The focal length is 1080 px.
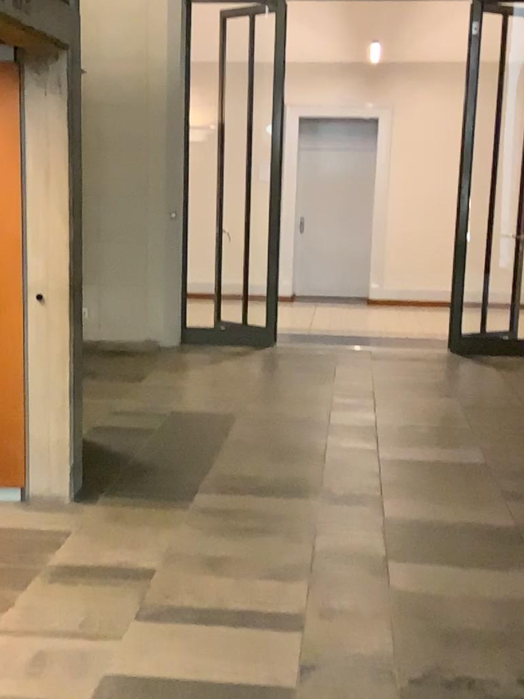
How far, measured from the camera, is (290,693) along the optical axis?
325cm

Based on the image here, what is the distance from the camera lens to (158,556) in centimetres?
439

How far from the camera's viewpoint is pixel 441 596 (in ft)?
13.3

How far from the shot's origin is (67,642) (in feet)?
11.7

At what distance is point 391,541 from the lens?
4.64m

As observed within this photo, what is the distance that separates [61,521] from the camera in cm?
482

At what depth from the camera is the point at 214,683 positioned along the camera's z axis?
3304 millimetres
